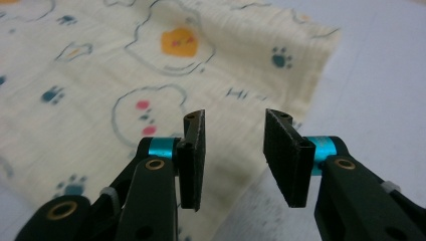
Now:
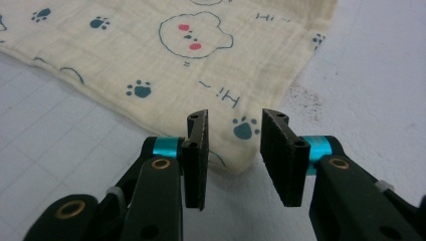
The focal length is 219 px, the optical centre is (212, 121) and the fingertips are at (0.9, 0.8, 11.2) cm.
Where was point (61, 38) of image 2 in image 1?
[5, 116]
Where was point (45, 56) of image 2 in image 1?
out of view
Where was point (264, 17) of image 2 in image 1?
[237, 94]
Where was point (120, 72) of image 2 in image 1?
[54, 165]
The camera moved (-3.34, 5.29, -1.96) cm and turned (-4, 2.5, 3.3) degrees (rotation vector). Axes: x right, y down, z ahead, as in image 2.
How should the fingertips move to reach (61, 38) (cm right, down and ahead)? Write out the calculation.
In image 1: (5, 116)
Lens distortion: small
Corrected for the turn = (5, 116) rotated by (4, -2.5, -3.3) degrees = (-15, 113)
Shift in x = -15 - 61 = -76 px
Pixels from centre = -15 - 212 = -227 px
Depth = (focal length * move right - pixels from centre * move ahead) / shift = (219 * (-3.34) - (-227) * (-1.96)) / (-76) = (-731.46 - 444.92) / (-76) = -1176.38 / (-76) = 15.5 cm
Right of the camera = (x - centre x) * depth / focal length = (61 - 212) * 15.5 / 219 = -10.7 cm
Down from the camera = (y - centre y) * depth / focal length = (38 - 121) * 15.5 / 219 = -5.9 cm
Offset = (right, down, depth) - fingertips = (-10.7, -5.9, 15.5) - (0.9, 0.8, 11.2) = (-11.6, -6.7, 4.3) cm
Would the fingertips close on that exact spot? no
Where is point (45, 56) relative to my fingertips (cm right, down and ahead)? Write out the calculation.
In image 1: out of view, so can't triangulate
Depth by eye: about 14.4 cm
Right of the camera = (x - centre x) * depth / focal length = (45 - 212) * 14.4 / 219 = -11.0 cm
Down from the camera = (y - centre y) * depth / focal length = (56 - 121) * 14.4 / 219 = -4.3 cm
Offset = (right, down, depth) - fingertips = (-11.0, -4.3, 14.4) - (0.9, 0.8, 11.2) = (-11.9, -5.1, 3.2) cm
Would the fingertips close on that exact spot? no
